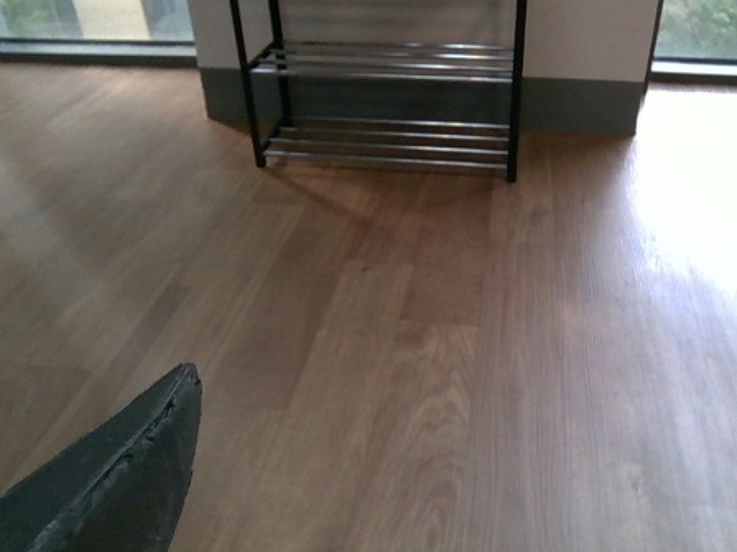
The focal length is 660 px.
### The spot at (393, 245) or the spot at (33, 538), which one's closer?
spot at (33, 538)

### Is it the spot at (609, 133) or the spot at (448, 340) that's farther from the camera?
spot at (609, 133)

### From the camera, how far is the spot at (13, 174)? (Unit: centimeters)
133.2

